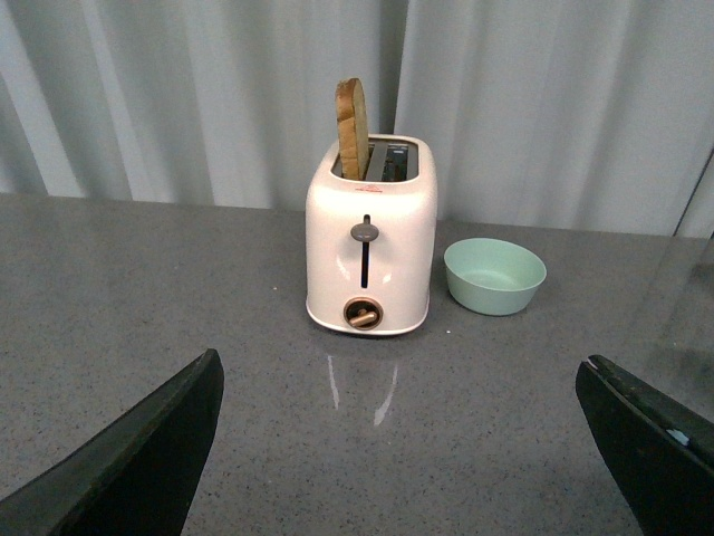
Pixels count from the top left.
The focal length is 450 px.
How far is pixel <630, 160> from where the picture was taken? 26.0 in
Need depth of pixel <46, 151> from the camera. 29.2 in
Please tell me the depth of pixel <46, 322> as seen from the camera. 19.5 in
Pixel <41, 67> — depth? 26.3 in
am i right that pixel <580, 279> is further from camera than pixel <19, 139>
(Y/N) N
